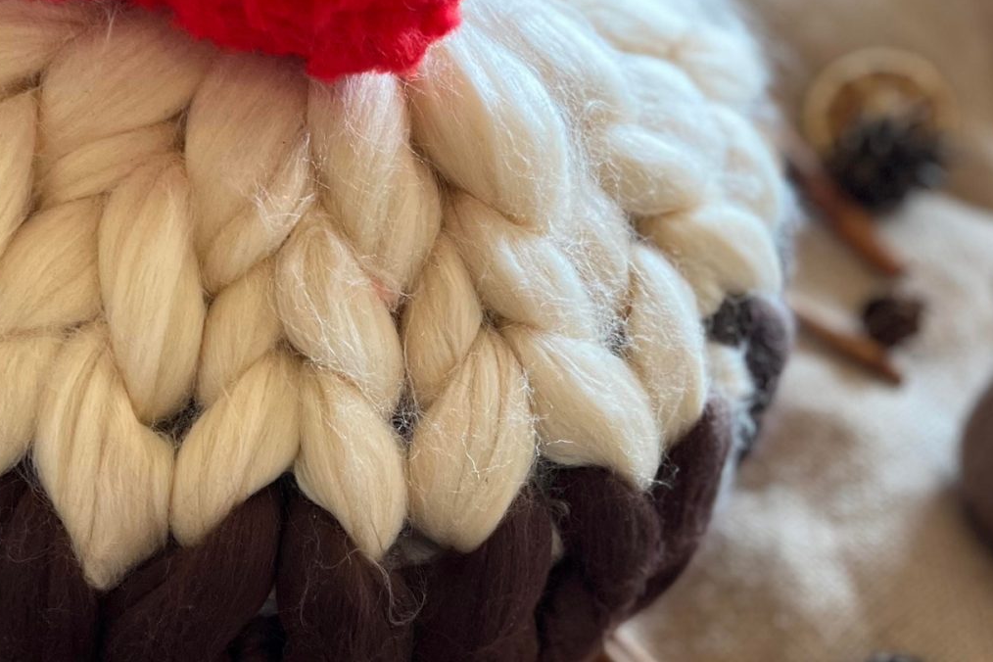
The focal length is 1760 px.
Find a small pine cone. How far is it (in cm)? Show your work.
Position in the image: (886, 161)
Opposite edges: (827, 170), (945, 152)
Apparent size = sqrt((945 - 827)^2 + (170 - 152)^2) = 119 px
Physical size ≈ 3.9 cm
Distance = focal length * physical size / apparent size = 1760 * 3.9 / 119 = 57.7 cm
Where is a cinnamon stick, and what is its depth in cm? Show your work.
Position in the image: (838, 207)
Opposite edges: (780, 135), (897, 276)
Apparent size = sqrt((897 - 780)^2 + (276 - 135)^2) = 183 px
Physical size ≈ 6.1 cm
Distance = focal length * physical size / apparent size = 1760 * 6.1 / 183 = 58.7 cm
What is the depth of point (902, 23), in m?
0.62
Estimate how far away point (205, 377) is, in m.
0.36
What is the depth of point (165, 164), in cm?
37.7
